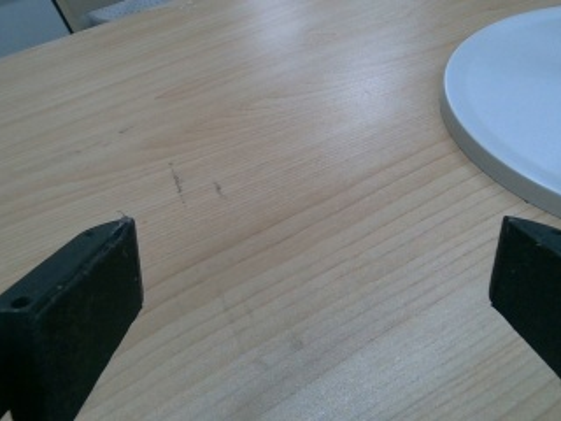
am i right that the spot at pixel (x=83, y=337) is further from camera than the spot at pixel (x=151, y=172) no
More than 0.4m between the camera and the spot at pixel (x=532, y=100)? no
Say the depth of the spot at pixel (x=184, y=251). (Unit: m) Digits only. 0.195
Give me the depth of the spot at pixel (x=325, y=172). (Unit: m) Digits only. 0.218
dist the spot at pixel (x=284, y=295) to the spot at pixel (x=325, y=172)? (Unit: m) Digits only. 0.079
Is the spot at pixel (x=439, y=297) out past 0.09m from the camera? yes
